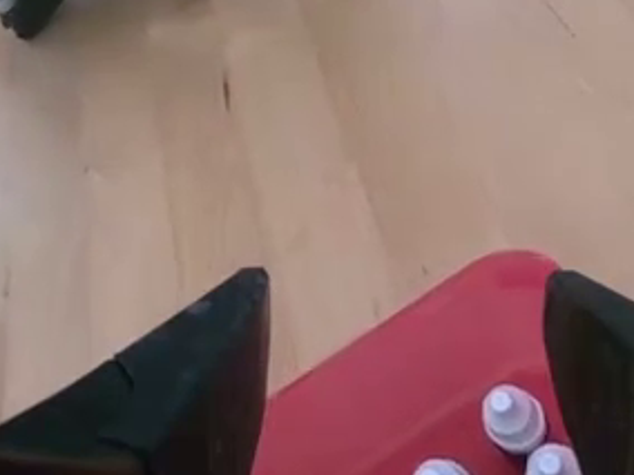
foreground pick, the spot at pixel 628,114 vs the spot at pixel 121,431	the spot at pixel 121,431
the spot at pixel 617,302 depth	3.6 in
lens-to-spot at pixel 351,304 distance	11.6 in
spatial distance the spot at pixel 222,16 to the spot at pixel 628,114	9.5 in
